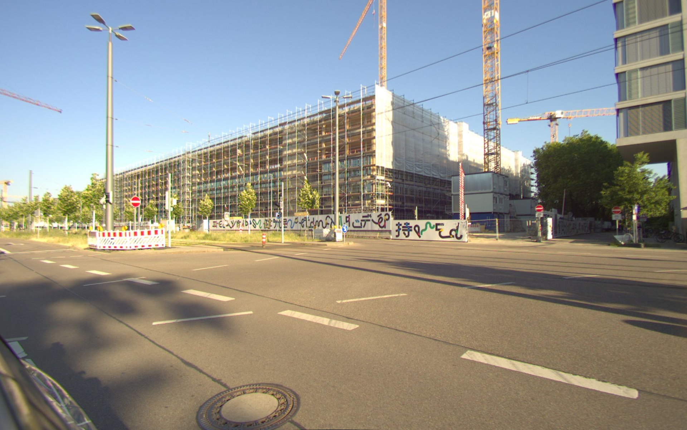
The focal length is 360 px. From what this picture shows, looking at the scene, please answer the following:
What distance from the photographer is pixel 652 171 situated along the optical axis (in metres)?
26.0

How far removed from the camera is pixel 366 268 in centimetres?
1074

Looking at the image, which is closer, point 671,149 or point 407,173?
point 671,149

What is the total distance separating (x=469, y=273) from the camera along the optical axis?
30.8 feet

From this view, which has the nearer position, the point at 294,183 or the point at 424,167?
the point at 424,167

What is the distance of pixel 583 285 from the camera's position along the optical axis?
24.6 feet

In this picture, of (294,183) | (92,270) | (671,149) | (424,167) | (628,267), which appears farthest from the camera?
(294,183)

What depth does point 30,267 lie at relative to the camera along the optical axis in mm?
12652

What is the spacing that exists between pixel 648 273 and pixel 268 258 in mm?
11948

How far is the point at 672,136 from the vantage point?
94.3ft

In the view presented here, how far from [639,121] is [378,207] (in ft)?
100

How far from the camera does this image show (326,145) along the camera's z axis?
6422cm

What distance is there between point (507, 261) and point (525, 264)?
1343 millimetres

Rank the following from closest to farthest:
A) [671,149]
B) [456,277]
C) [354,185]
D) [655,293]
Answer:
[655,293], [456,277], [671,149], [354,185]

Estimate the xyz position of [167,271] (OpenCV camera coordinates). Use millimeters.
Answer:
(-5142, 1675, 10735)

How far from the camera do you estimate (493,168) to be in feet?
204

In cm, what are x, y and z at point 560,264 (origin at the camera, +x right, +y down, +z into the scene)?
(725, 159, 1162)

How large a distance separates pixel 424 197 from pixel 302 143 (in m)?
23.9

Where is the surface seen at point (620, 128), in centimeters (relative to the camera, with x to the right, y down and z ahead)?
(2752, -810, 3484)

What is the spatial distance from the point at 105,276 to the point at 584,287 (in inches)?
471

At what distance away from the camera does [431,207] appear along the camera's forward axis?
64.6 metres

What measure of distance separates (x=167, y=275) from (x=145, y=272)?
126 centimetres
